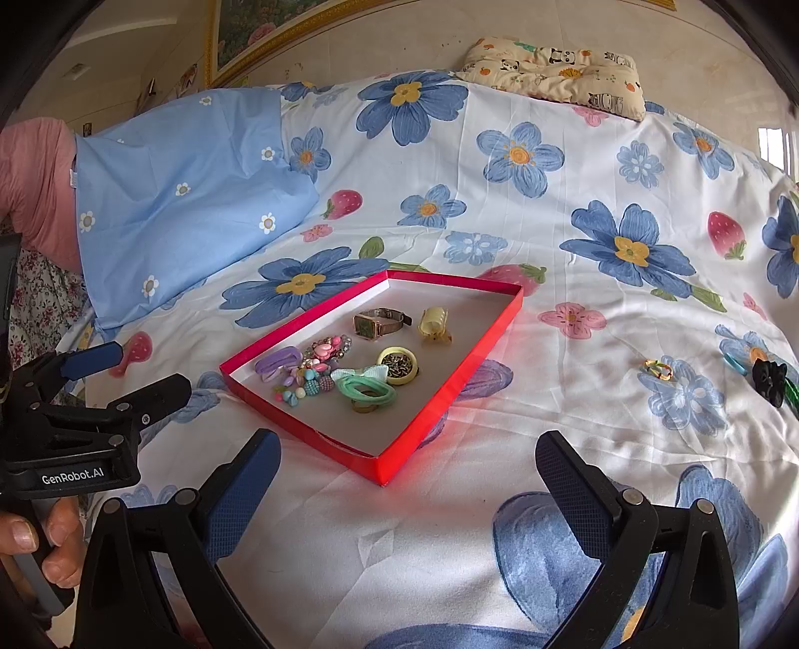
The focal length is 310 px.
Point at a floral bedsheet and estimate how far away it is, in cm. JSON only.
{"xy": [647, 239], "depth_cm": 44.5}
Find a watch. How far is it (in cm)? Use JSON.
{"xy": [370, 327], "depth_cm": 32.4}
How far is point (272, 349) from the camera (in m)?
0.316
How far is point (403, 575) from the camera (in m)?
0.109
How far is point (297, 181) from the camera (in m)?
0.700
